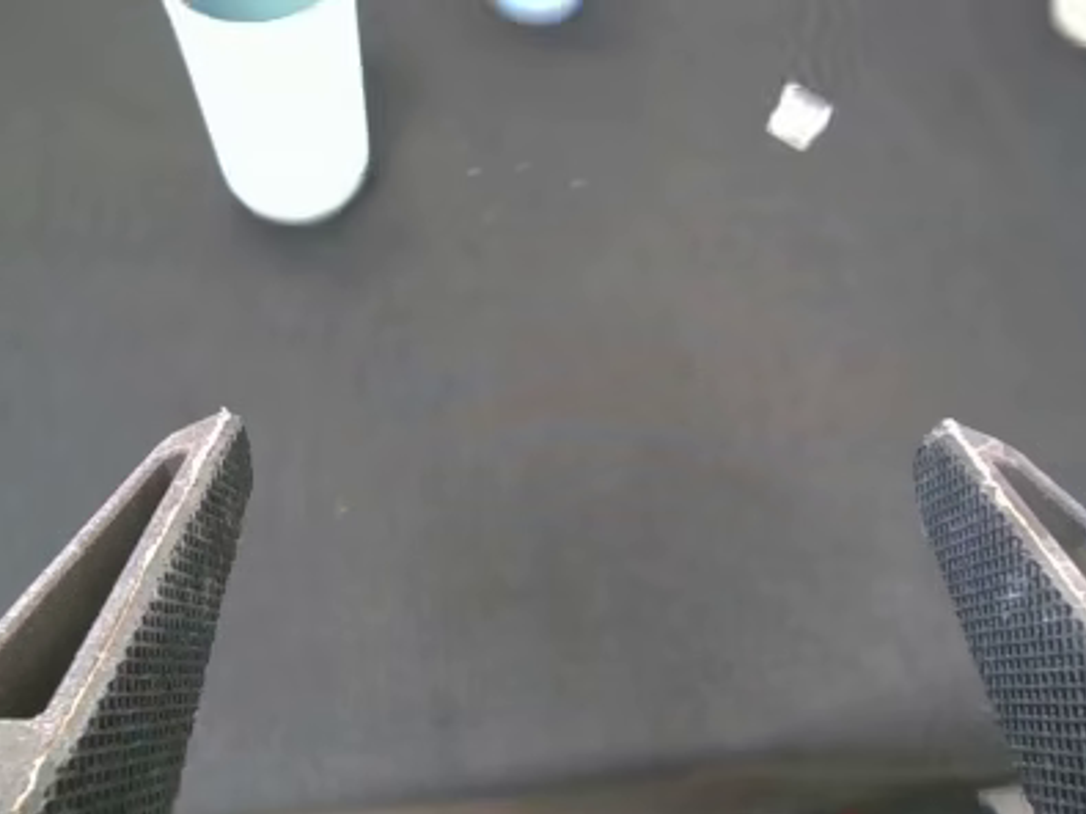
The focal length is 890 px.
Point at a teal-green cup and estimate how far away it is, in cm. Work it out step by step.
Location: (276, 105)
Opposite edges: (203, 115), (365, 101)
Apparent size = √((365 - 203)² + (115 - 101)²) = 163 px
Physical size ≈ 6.4 cm
Depth = focal length × physical size / apparent size = 890 × 6.4 / 163 = 34.9 cm
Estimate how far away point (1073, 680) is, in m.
0.087
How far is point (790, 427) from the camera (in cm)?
35.7
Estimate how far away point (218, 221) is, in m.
0.397
